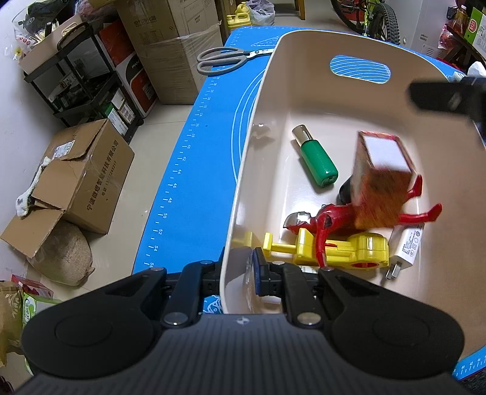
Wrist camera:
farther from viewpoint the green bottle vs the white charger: the green bottle
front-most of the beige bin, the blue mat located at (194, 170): the beige bin
